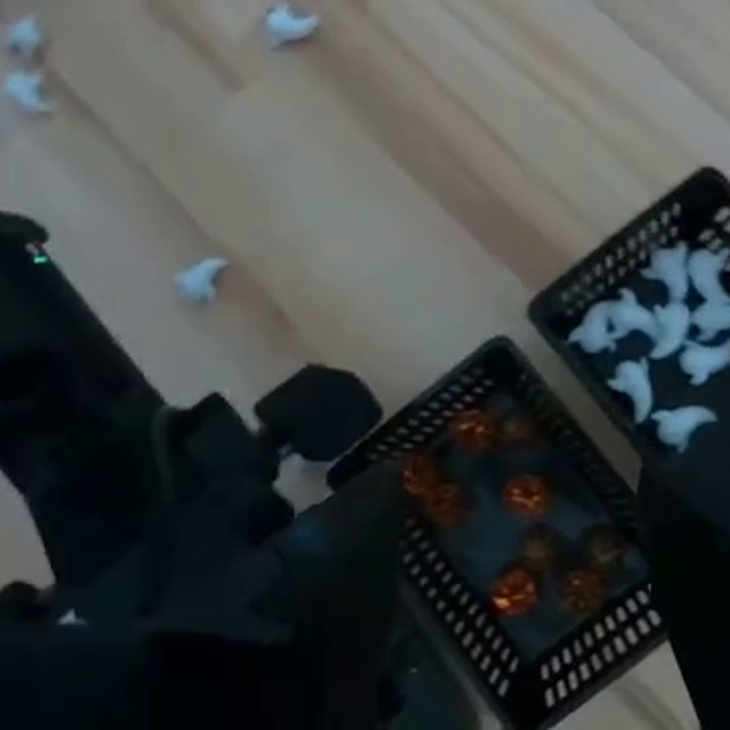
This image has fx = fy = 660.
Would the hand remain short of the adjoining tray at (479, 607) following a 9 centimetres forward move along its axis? Yes
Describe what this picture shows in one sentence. Dark robotic equipment is seen over a wooden surface with two black baskets, one holding white dolphin-shaped pieces and the other holding shiny orange and brown pieces, while a few more white pieces lie scattered outside them.
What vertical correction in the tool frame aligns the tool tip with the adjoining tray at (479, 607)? 18.4 centimetres down
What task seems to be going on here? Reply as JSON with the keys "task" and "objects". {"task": "sorting small objects into separate baskets", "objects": ["white dolphin-shaped pieces", "orange and brown faceted pieces", "black baskets"]}
